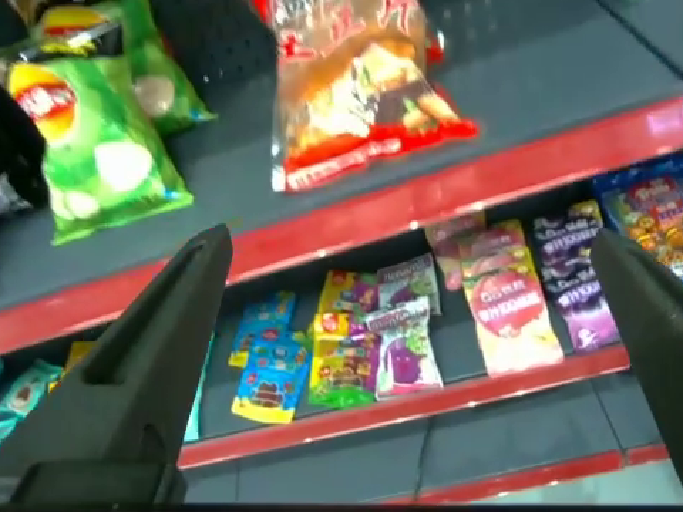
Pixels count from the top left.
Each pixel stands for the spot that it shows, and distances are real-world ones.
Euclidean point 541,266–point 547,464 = 18.0 inches.
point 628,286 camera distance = 4.0 inches.
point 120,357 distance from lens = 3.4 inches.
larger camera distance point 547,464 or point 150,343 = Point 547,464.
